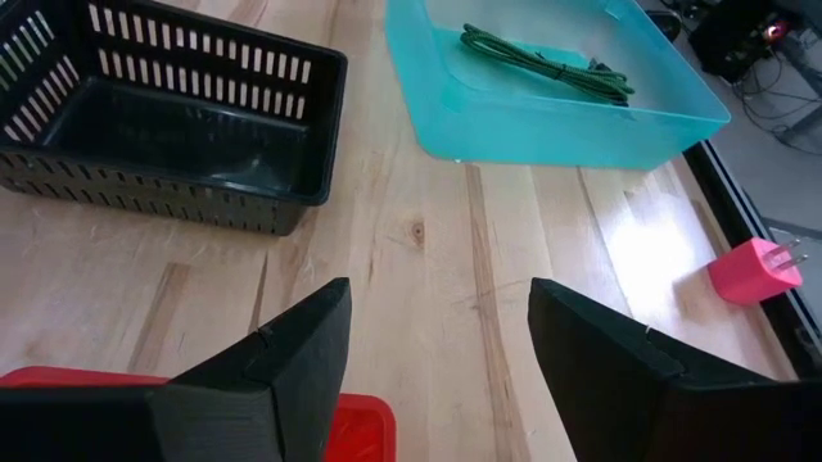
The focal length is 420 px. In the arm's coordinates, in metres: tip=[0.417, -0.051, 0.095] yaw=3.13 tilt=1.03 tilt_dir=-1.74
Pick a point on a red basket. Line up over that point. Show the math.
Red basket: at (364, 429)
Spot straight below the gripper: (368, 404)
Gap right in the picture ≈ -0.009 m
Gap up in the picture ≈ -0.020 m
Picture right, in the arm's axes = (cos(yaw), sin(yaw)) = (cos(3.13), sin(3.13)) = (-1.000, 0.012)
Picture up, in the arm's axes = (-sin(yaw), cos(yaw)) = (-0.012, -1.000)
Move = gap right × picture right + gap up × picture up = -0.009 × (-1.000, 0.012) + (-0.020) × (-0.012, -1.000) = (0.009, 0.020) m
Goal = tip + move = (0.417, -0.051) + (0.009, 0.020) = (0.426, -0.031) m
Length of the move = √(0.009² + 0.020²) = 0.022 m
Lined up already (within 0.02 m)? 0.022 ≥ 0.02, so no
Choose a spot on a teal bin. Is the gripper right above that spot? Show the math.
Teal bin: at (495, 114)
Spot straight below the gripper: (368, 404)
Gap right in the picture ≈ 0.061 m
Gap up in the picture ≈ 0.168 m
Picture right, in the arm's axes = (cos(yaw), sin(yaw)) = (cos(3.13), sin(3.13)) = (-1.000, 0.012)
Picture up, in the arm's axes = (-sin(yaw), cos(yaw)) = (-0.012, -1.000)
Move = gap right × picture right + gap up × picture up = 0.061 × (-1.000, 0.012) + 0.168 × (-0.012, -1.000) = (-0.063, -0.167) m
Goal = tip + move = (0.417, -0.051) + (-0.063, -0.167) = (0.354, -0.218) m
Length of the move = √((-0.063)² + (-0.167)²) = 0.178 m
Lined up (within 0.02 m)? 0.178 ≥ 0.02, so no
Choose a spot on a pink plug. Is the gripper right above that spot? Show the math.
Pink plug: at (754, 271)
Spot straight below the gripper: (368, 404)
Gap right in the picture ≈ 0.263 m
Gap up in the picture ≈ 0.101 m
Picture right, in the arm's axes = (cos(yaw), sin(yaw)) = (cos(3.13), sin(3.13)) = (-1.000, 0.012)
Picture up, in the arm's axes = (-sin(yaw), cos(yaw)) = (-0.012, -1.000)
Move = gap right × picture right + gap up × picture up = 0.263 × (-1.000, 0.012) + 0.101 × (-0.012, -1.000) = (-0.264, -0.098) m
Goal = tip + move = (0.417, -0.051) + (-0.264, -0.098) = (0.153, -0.149) m
Length of the move = √((-0.264)² + (-0.098)²) = 0.282 m
Lined up (within 0.02 m)? 0.282 ≥ 0.02, so no
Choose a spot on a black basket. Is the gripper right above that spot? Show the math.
Black basket: at (170, 107)
Spot straight below the gripper: (368, 404)
Gap right in the picture ≈ -0.134 m
Gap up in the picture ≈ 0.156 m
Picture right, in the arm's axes = (cos(yaw), sin(yaw)) = (cos(3.13), sin(3.13)) = (-1.000, 0.012)
Picture up, in the arm's axes = (-sin(yaw), cos(yaw)) = (-0.012, -1.000)
Move = gap right × picture right + gap up × picture up = -0.134 × (-1.000, 0.012) + 0.156 × (-0.012, -1.000) = (0.132, -0.158) m
Goal = tip + move = (0.417, -0.051) + (0.132, -0.158) = (0.549, -0.209) m
Length of the move = √(0.132² + (-0.158)²) = 0.206 m
Lined up (within 0.02 m)? 0.206 ≥ 0.02, so no
